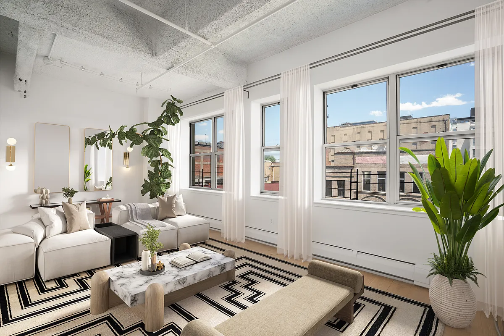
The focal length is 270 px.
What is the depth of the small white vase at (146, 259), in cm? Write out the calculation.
Opposite edges: (145, 249), (145, 270)
Physical span ~ 20.0 cm
Span in pixels = 270 - 249 = 21 px
Depth = focal length * physical span / span in pixels = 270 * 20.0 / 21 = 257.1 cm
